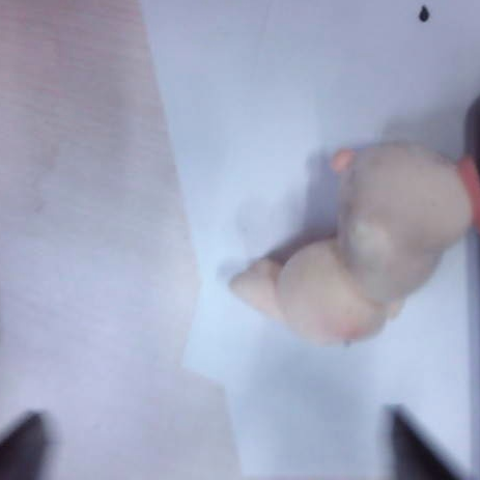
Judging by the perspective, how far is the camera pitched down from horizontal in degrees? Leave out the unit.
67
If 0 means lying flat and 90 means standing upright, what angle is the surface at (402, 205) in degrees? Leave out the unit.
15
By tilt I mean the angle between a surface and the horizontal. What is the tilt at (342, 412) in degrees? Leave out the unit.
0
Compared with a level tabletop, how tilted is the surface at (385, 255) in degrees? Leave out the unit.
12
